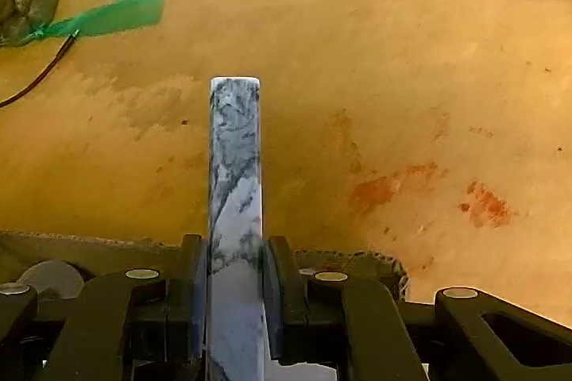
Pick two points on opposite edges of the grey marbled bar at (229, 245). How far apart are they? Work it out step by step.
Physical size ≈ 1.2 cm
Endpoints: (207, 245), (264, 245)
Apparent size = 264 − 207 = 57 px
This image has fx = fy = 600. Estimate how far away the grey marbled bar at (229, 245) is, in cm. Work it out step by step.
Depth = focal length × physical size / apparent size = 600 × 1.2 / 57 = 12.6 cm
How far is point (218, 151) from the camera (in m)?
0.130
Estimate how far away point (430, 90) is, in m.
0.343
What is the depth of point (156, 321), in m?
0.090
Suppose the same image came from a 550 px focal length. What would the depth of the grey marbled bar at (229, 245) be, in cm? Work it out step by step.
Depth = focal length × physical size / apparent size = 550 × 1.2 / 57 = 11.6 cm
